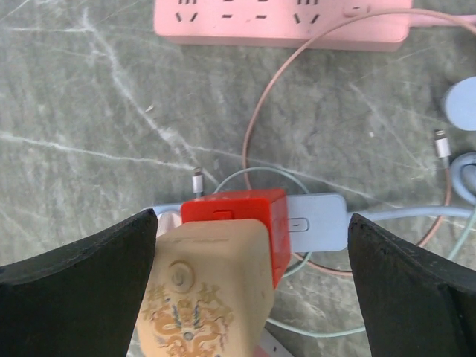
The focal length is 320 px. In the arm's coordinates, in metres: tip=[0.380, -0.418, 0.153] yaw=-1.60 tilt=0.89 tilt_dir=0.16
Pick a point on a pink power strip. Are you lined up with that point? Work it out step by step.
Pink power strip: pixel (236, 22)
Going straight down, the gripper lands at: (273, 208)
Offset right in the picture ≈ -0.042 m
Offset up in the picture ≈ 0.140 m
Picture right, in the arm's axes = (cos(yaw), sin(yaw)) = (cos(-1.60), sin(-1.60)) = (-0.029, -1.000)
Picture up, in the arm's axes = (-sin(yaw), cos(yaw)) = (1.000, -0.029)
Move = offset right × picture right + offset up × picture up = -0.042 × (-0.029, -1.000) + 0.140 × (1.000, -0.029) = (0.141, 0.038) m
Target = tip + move = (0.380, -0.418) + (0.141, 0.038) = (0.521, -0.380) m
Length of the move = √(0.141² + 0.038²) = 0.146 m
Lined up (within 0.02 m)? 0.146 ≥ 0.02, so no
